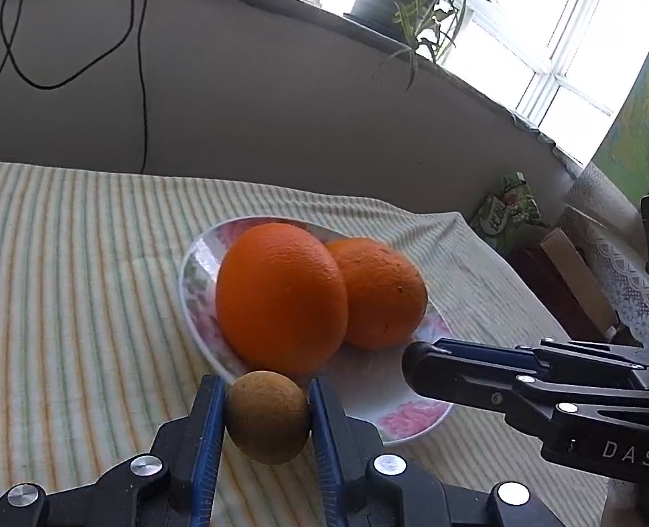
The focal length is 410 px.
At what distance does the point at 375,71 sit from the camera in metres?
0.590

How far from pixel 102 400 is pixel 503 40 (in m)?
1.970

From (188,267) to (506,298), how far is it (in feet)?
1.166

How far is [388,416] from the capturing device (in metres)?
0.200

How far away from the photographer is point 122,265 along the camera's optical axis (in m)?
0.230

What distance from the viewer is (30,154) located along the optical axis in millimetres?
415

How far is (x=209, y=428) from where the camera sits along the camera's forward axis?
8.9cm

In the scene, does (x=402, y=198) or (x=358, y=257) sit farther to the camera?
(x=402, y=198)

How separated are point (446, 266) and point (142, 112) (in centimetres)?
41.6

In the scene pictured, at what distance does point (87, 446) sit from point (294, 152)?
55.0cm

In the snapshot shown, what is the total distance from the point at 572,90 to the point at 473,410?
2142 millimetres

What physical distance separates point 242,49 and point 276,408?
50.0cm

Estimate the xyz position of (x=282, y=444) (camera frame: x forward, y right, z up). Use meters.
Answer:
(0.104, -0.010, -0.049)

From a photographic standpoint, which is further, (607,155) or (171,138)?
(607,155)

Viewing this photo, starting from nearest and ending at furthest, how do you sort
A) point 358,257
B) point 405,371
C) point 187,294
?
point 405,371, point 187,294, point 358,257

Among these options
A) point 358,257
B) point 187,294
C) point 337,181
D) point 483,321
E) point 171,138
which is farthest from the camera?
point 337,181

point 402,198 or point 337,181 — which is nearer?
point 337,181

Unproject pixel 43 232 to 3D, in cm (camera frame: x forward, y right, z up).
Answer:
(21.8, -17.7, 2.2)

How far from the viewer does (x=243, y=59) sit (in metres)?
0.490

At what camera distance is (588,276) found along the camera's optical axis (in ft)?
2.478

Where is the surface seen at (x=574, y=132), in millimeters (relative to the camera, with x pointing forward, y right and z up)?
(1779, 1320, 677)

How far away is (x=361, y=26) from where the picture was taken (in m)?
0.531

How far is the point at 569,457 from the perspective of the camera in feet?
0.335
